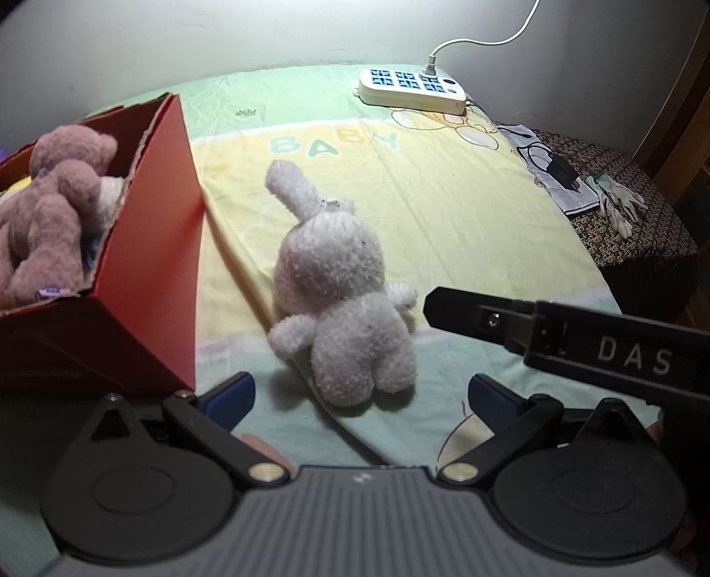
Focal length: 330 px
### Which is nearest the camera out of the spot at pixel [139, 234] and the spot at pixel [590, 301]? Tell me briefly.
Going with the spot at pixel [139, 234].

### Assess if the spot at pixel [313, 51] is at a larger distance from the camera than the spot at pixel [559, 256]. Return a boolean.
true

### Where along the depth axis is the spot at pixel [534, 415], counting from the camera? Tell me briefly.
Depth: 81 millimeters.

